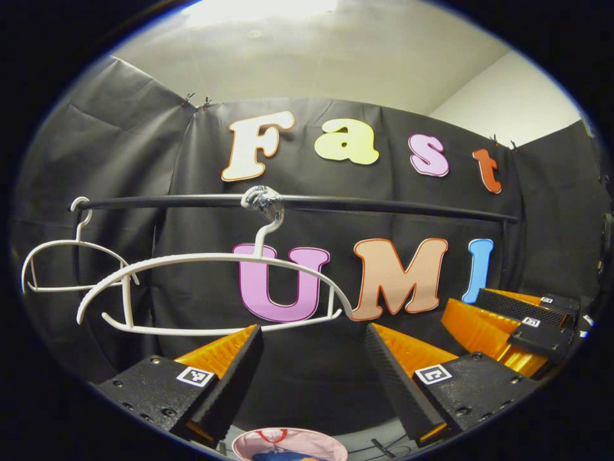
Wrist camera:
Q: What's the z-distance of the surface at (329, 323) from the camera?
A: 0.532 m.
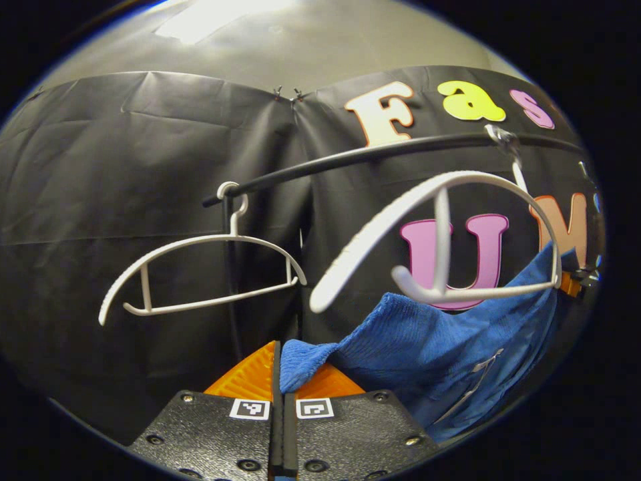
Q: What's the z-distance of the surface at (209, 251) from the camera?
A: 0.430 m.
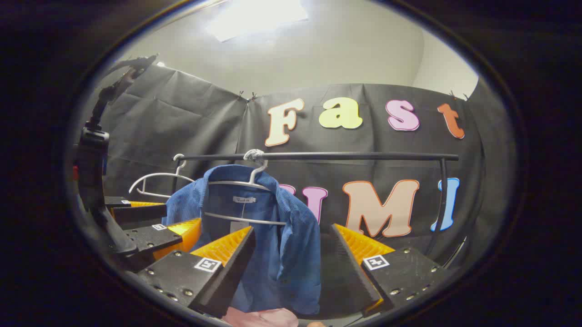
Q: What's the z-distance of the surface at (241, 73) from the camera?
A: 1.041 m.
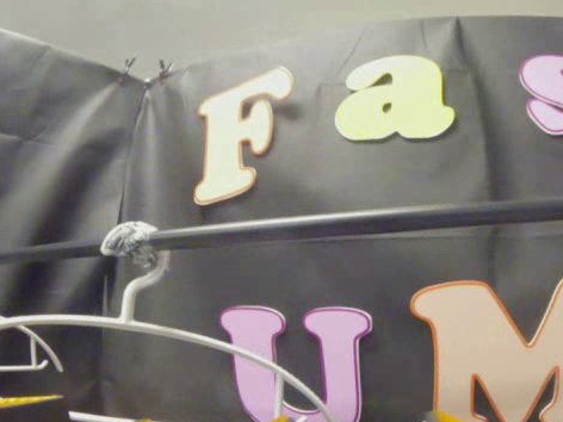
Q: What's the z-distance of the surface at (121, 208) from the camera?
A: 0.973 m.
